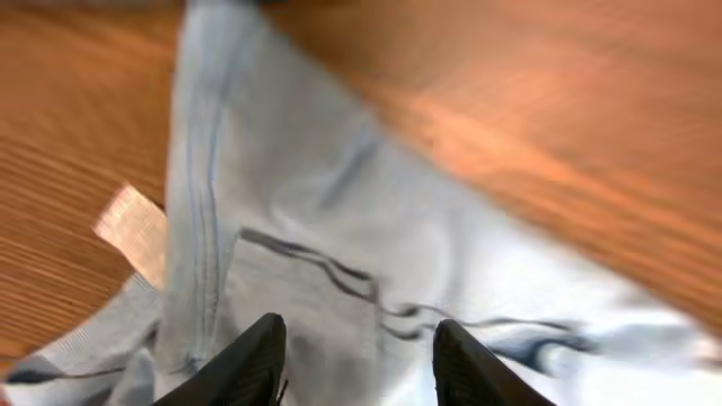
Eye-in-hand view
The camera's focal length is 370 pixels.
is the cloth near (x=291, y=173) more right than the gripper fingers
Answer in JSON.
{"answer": false}
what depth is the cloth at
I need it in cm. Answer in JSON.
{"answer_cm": 14.8}
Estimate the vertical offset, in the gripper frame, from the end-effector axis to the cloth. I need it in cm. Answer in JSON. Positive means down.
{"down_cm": -1.8}
